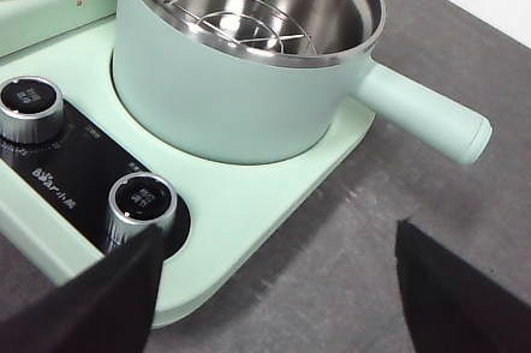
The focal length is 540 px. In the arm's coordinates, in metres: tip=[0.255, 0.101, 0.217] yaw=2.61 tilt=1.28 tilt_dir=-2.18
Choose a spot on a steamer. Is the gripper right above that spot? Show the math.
Steamer: pixel (246, 54)
Going straight down, the gripper lands: below the picture
Offset right in the picture ≈ -0.005 m
Offset up in the picture ≈ 0.146 m
Picture right, in the arm's axes = (cos(yaw), sin(yaw)) = (cos(2.61), sin(2.61)) = (-0.862, 0.507)
Picture up, in the arm's axes = (-sin(yaw), cos(yaw)) = (-0.507, -0.862)
Move = offset right × picture right + offset up × picture up = -0.005 × (-0.862, 0.507) + 0.146 × (-0.507, -0.862) = (-0.070, -0.128) m
Target = tip + move = (0.255, 0.101) + (-0.070, -0.128) = (0.185, -0.027) m
Distance to move = √((-0.070)² + (-0.128)²) = 0.146 m
Lined up (within 0.02 m)? 0.146 ≥ 0.02, so no
